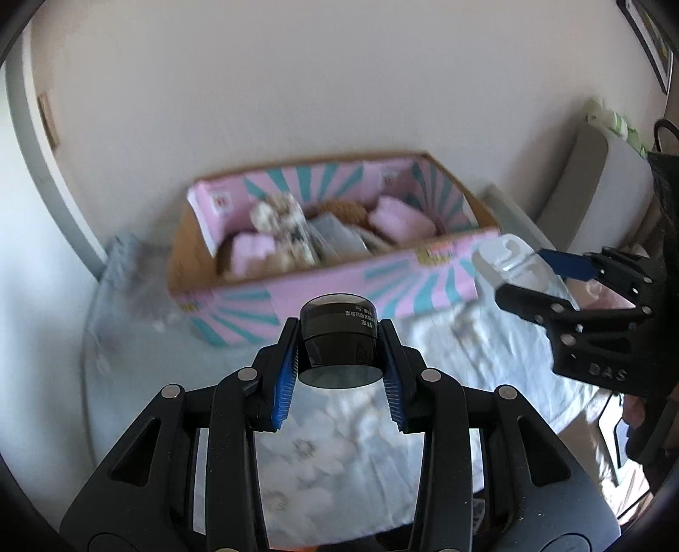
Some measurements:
1. Looking at this photo, what's the depth of the black round jar @ (x=338, y=339), in metres? Digits only.
0.098
2. In this image, is the black round jar @ (x=338, y=339) narrower than 0.02 metres? Return a boolean.
False
